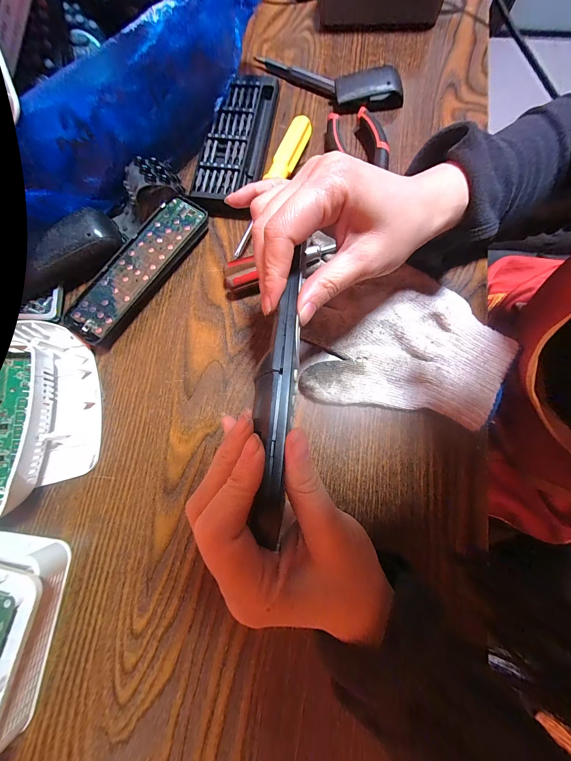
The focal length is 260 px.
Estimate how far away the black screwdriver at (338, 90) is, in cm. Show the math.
Opposite edges: (265, 72), (401, 81)
Real span parallel to the image plane ≈ 14.3 cm
Span in pixels = √((401 - 265)² + (81 - 72)²) = 136 px
Depth = focal length × real span / span in pixels = 260 × 14.3 / 136 = 27.3 cm
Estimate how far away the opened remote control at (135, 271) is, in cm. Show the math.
Opposite edges: (194, 204), (81, 338)
Real span parallel to the image plane ≈ 15.9 cm
Span in pixels = √((194 - 81)² + (338 - 204)²) = 175 px
Depth = focal length × real span / span in pixels = 260 × 15.9 / 175 = 23.6 cm
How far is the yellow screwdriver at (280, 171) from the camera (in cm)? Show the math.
Opposite edges: (306, 117), (235, 259)
Real span parallel to the image plane ≈ 14.8 cm
Span in pixels = √((306 - 235)² + (259 - 117)²) = 159 px
Depth = focal length × real span / span in pixels = 260 × 14.8 / 159 = 24.2 cm
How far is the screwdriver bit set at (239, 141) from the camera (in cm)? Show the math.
Opposite edges: (256, 75), (221, 203)
Real span parallel to the image plane ≈ 13.0 cm
Span in pixels = √((256 - 221)² + (203 - 75)²) = 133 px
Depth = focal length × real span / span in pixels = 260 × 13.0 / 133 = 25.4 cm
